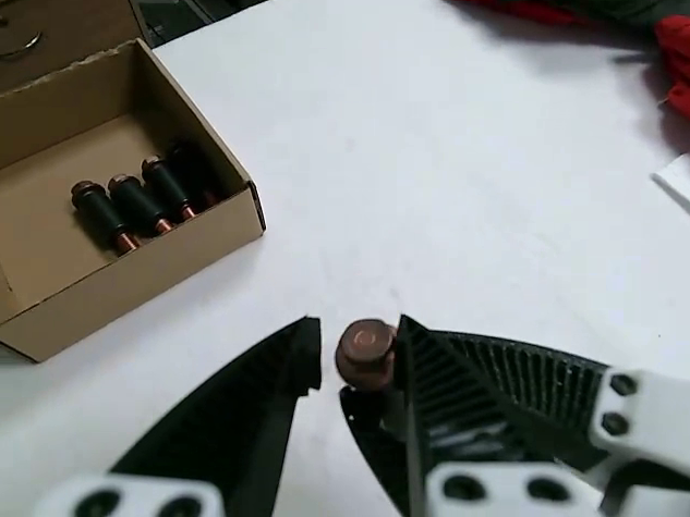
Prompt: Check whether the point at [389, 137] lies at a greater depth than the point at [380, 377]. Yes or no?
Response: yes

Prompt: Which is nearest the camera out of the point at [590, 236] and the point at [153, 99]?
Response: the point at [590, 236]

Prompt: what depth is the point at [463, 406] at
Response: 9.4 cm

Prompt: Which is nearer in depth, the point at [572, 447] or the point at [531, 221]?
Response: the point at [572, 447]

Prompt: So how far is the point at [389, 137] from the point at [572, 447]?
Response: 27.6 cm

